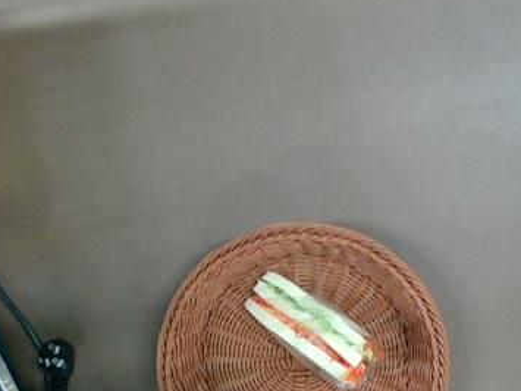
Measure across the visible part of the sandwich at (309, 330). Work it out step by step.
Real size ~ 5.2 cm
Edges: (294, 352), (328, 305)
Size in the image = sqrt((328 - 294)**2 + (352 - 305)**2) = 58 px
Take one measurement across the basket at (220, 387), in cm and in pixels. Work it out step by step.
Real size ~ 29.2 cm
Edges: (156, 363), (448, 363)
Size in the image = 448 - 156 = 292 px
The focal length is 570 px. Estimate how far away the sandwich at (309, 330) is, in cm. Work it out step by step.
Depth = focal length * real size / size in the image = 570 * 5.2 / 58 = 51.1 cm
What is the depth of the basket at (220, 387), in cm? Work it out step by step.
Depth = focal length * real size / size in the image = 570 * 29.2 / 292 = 57.0 cm
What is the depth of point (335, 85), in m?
0.593
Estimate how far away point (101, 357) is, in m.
0.622
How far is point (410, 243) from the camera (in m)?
0.614
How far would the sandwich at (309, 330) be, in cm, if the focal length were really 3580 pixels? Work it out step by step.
Depth = focal length * real size / size in the image = 3580 * 5.2 / 58 = 321.0 cm
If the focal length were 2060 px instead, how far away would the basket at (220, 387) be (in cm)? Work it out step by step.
Depth = focal length * real size / size in the image = 2060 * 29.2 / 292 = 206.0 cm
